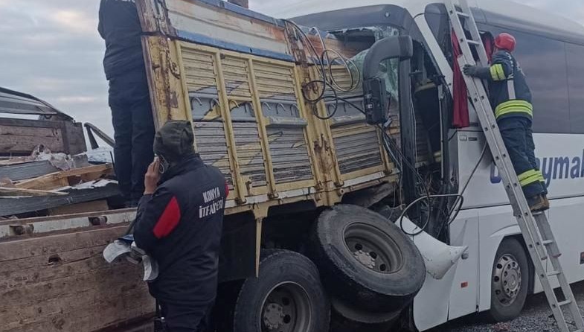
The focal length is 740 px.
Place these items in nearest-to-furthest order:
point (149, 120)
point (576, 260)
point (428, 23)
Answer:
point (149, 120) < point (428, 23) < point (576, 260)

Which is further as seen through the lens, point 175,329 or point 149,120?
point 149,120

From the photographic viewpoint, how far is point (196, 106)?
4.84 meters

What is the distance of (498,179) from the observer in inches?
290

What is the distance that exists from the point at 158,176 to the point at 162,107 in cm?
55

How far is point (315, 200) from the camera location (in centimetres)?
581

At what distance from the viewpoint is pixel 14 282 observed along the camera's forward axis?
338 cm

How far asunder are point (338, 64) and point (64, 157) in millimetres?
2318

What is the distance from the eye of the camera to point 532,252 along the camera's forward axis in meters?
6.60

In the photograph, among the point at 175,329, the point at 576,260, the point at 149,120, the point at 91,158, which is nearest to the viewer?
the point at 175,329

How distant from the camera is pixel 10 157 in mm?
5771

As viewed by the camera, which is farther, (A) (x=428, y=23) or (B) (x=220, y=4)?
(A) (x=428, y=23)

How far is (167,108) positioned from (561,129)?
17.3 feet

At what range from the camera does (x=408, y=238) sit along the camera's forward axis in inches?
245

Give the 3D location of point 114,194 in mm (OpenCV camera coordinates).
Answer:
(-1199, 194, 5066)

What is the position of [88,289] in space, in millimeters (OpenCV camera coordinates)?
(-1037, 628, 3822)

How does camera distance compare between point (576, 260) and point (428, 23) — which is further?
point (576, 260)

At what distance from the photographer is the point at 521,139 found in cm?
668

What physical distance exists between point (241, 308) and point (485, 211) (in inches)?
123

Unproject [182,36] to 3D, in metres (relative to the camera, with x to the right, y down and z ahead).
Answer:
(-0.70, -0.83, 4.80)

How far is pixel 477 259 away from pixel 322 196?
7.17ft

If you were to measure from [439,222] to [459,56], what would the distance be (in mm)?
1550

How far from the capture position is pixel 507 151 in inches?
261
